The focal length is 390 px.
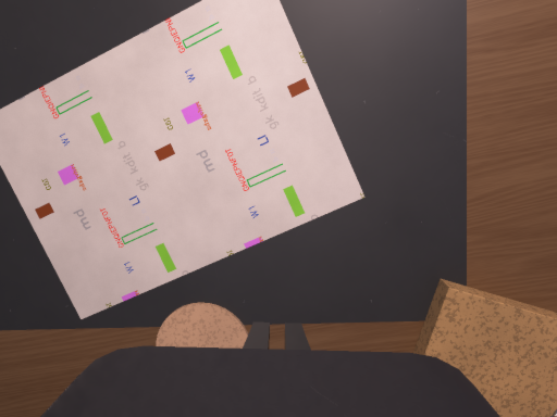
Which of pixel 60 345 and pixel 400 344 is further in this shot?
pixel 60 345

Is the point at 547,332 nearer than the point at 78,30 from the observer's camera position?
Yes

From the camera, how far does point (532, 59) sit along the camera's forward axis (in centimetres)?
31.2

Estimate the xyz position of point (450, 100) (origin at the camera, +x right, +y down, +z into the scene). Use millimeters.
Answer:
(143, -90, 321)

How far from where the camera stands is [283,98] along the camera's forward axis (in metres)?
0.333

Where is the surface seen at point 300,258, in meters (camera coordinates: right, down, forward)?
(0.020, 0.046, 0.351)

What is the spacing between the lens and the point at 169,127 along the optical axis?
34.5 centimetres

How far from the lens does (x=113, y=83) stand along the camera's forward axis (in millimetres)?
344

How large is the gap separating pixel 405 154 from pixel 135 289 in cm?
27.7

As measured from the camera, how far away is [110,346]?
38.1 centimetres

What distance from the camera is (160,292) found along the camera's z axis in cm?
36.8

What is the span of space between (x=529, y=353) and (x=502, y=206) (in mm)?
123

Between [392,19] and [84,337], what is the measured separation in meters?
0.407

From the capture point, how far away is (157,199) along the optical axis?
355mm

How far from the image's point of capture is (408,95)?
0.324 meters

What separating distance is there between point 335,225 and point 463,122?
0.451 feet

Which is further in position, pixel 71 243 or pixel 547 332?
pixel 71 243
